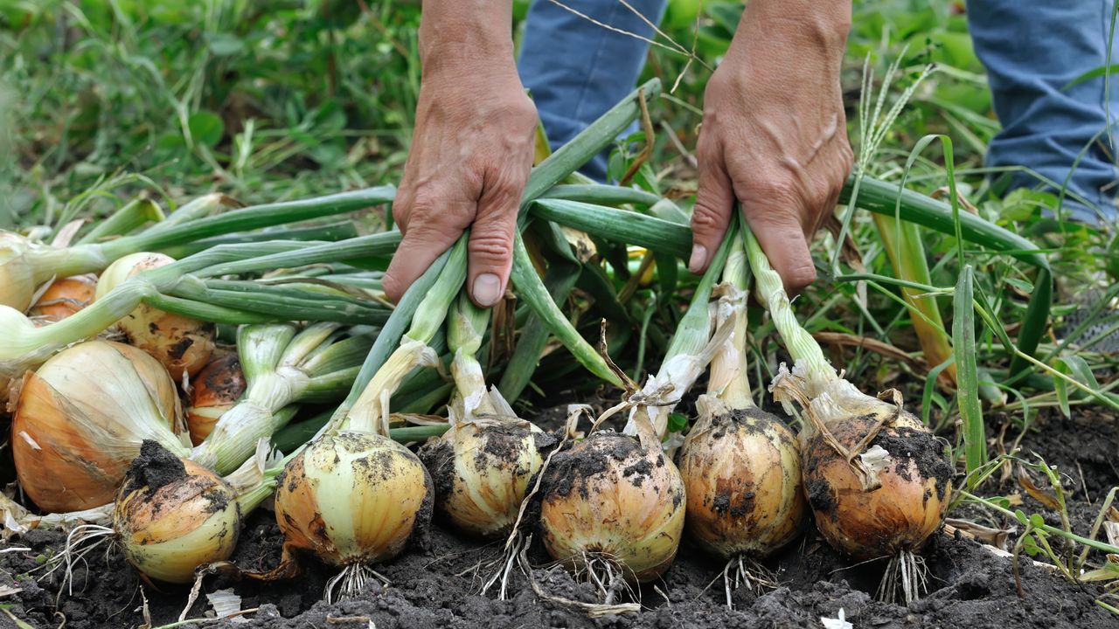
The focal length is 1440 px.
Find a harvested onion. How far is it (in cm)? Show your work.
Location: (480, 440)
Edge pixels: (464, 293), (489, 534)
Size in pixels = sqrt((489 - 464)**2 + (534 - 293)**2) = 242 px
Actual size ~ 13.0 cm
Distance from the camera = focal length * actual size / size in pixels = 1440 * 13.0 / 242 = 77.4 cm
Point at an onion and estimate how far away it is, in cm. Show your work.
Location: (90, 423)
Edge pixels: (24, 488), (155, 361)
Size in pixels = sqrt((155 - 24)**2 + (488 - 361)**2) = 182 px
Actual size ~ 10.0 cm
Distance from the camera = focal length * actual size / size in pixels = 1440 * 10.0 / 182 = 79.1 cm
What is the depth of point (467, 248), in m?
0.872
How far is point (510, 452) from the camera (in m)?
0.762
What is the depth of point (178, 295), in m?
0.861
